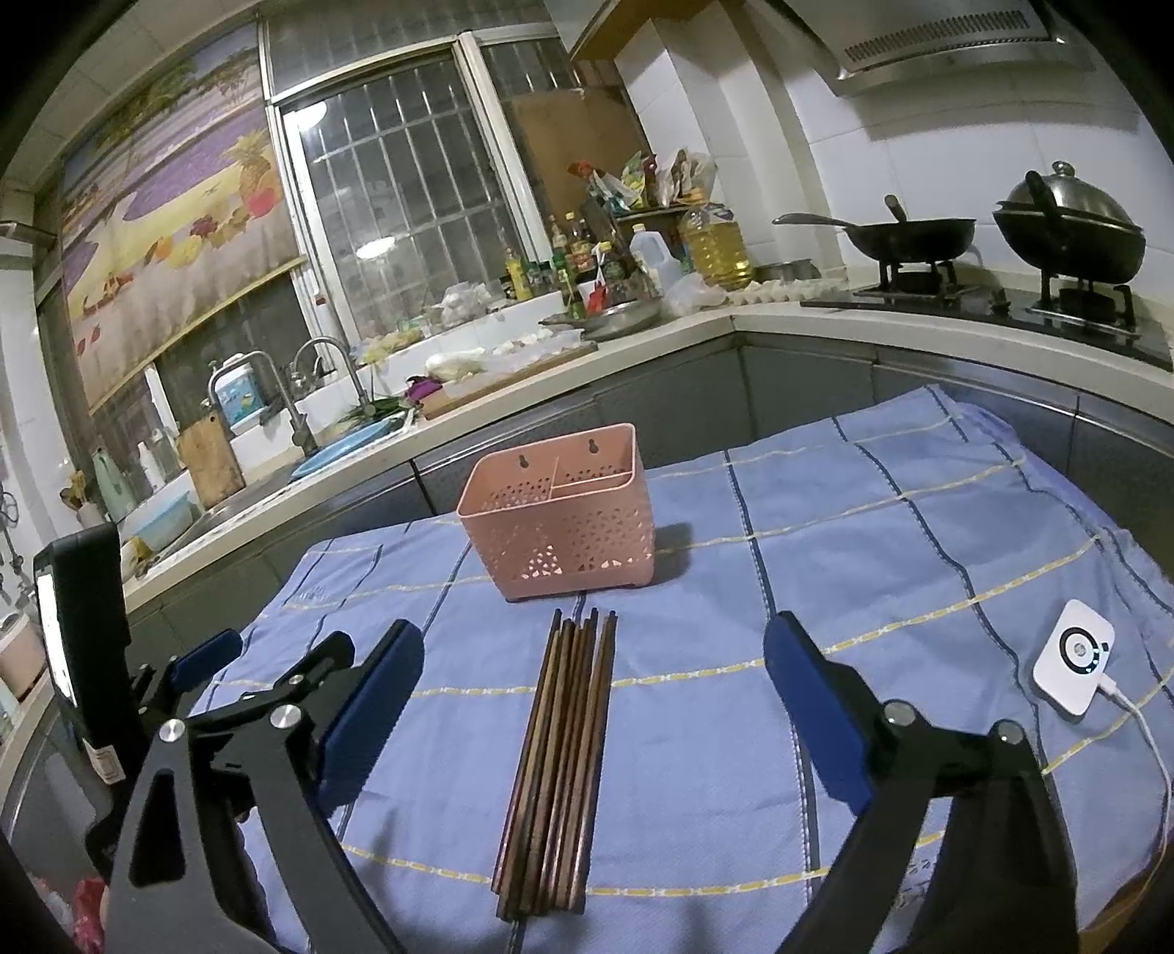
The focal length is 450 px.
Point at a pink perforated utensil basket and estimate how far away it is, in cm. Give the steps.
Pixel: (556, 514)
Edge pixels: (470, 538), (648, 500)
Size in pixels = √((648 − 470)² + (538 − 500)²) = 182 px
Real size ≈ 16.2 cm
Depth = focal length × real size / size in pixels = 450 × 16.2 / 182 = 40.1 cm
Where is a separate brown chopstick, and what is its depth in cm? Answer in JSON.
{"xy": [544, 856], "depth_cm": 20.9}
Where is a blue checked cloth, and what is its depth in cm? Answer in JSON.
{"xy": [927, 551], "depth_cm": 30.6}
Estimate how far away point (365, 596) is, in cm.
51.0
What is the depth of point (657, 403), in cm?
93.5
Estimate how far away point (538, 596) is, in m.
0.429
